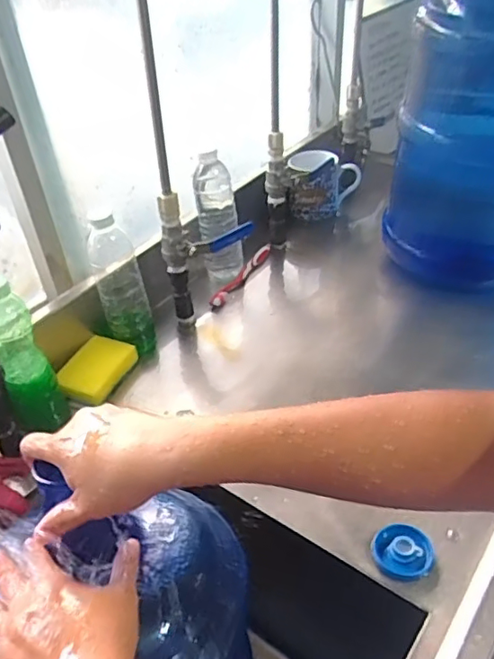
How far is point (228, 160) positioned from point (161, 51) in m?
0.229

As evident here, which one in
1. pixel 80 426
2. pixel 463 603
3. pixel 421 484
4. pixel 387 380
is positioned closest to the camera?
pixel 421 484

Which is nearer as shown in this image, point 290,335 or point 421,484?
point 421,484

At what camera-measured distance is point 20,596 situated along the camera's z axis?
0.390m

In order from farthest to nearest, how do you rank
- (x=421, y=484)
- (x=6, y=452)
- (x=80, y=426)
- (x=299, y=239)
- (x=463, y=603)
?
1. (x=299, y=239)
2. (x=6, y=452)
3. (x=463, y=603)
4. (x=80, y=426)
5. (x=421, y=484)

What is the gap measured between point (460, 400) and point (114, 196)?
655 mm

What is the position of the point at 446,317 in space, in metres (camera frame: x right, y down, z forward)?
(0.292, -0.015, 0.832)

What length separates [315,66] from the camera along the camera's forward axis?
3.733 feet

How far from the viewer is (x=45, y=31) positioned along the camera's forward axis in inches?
71.63

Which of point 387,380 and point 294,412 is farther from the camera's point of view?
point 387,380

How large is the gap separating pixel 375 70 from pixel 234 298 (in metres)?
0.659

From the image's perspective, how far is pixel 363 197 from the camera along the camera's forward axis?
1.239m

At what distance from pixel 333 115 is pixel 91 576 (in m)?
1.002

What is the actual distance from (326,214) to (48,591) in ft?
2.726

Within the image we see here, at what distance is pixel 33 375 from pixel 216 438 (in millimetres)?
363

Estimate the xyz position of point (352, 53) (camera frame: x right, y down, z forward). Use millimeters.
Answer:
(206, -533, 1142)

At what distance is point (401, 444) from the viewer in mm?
352

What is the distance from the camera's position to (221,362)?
31.30 inches

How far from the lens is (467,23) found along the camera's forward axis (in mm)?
659

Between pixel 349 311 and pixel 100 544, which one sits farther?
pixel 349 311

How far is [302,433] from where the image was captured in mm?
365

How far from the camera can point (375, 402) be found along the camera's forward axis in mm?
377

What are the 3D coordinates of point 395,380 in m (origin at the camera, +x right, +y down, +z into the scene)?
(0.199, 0.070, 0.758)
